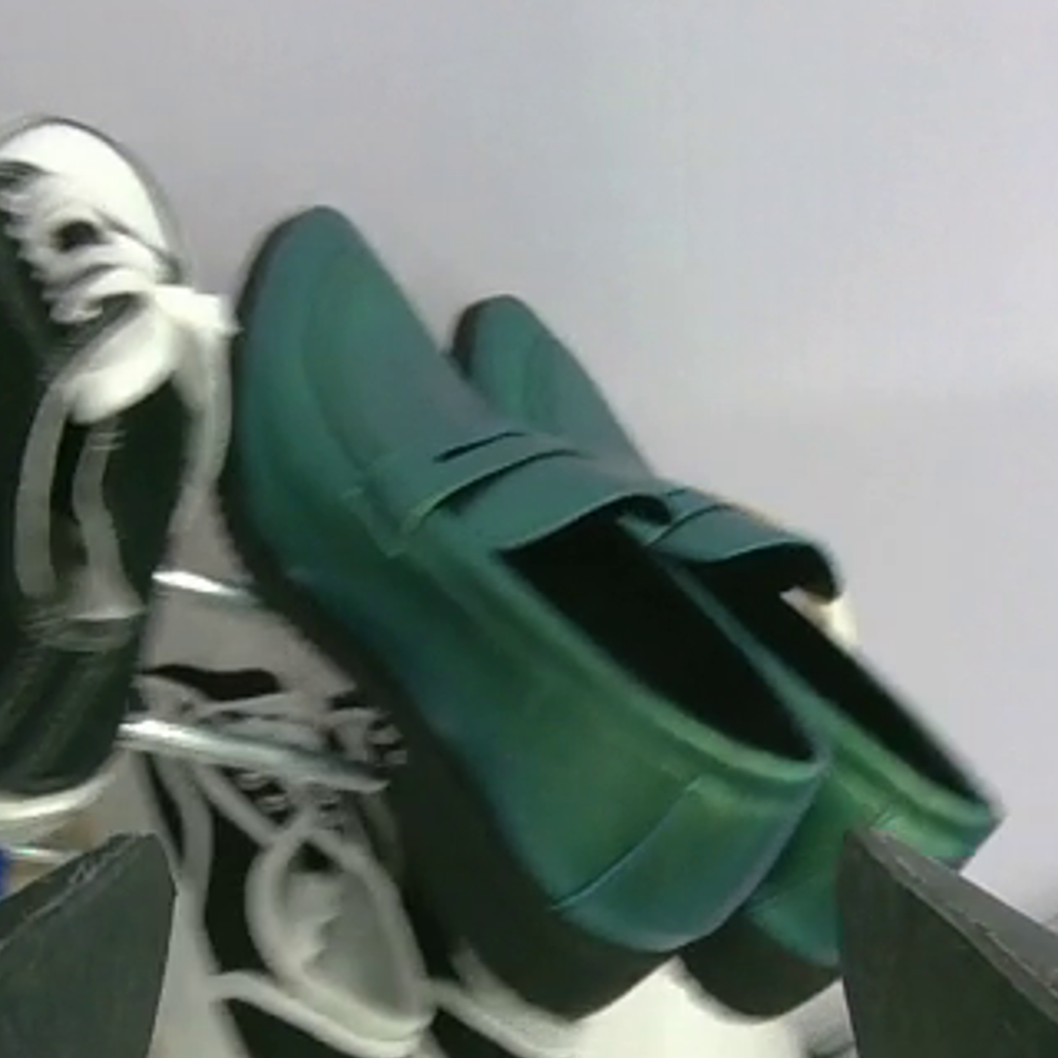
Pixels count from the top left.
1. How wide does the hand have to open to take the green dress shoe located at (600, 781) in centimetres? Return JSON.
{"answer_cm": 10.8}
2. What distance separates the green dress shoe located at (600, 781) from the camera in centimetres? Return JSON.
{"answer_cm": 34.3}
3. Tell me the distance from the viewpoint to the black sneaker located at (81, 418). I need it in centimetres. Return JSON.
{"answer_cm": 29.9}
